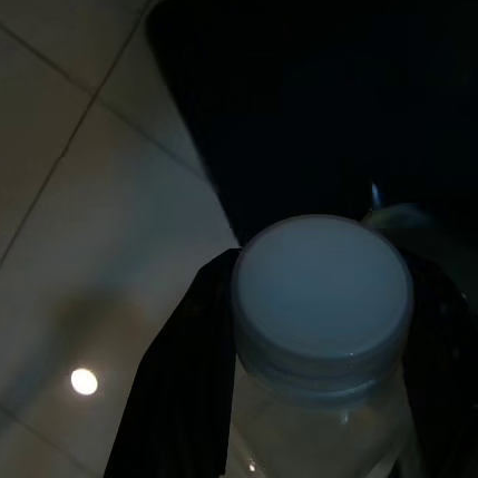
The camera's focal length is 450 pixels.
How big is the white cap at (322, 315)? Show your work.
Physical span ≈ 3.9 cm
Opposite edges: (322, 215), (322, 399)
Span in pixels = 399 - 215 = 184 px
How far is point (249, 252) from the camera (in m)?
0.094
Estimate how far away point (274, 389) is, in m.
0.086
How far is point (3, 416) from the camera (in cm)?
87.0
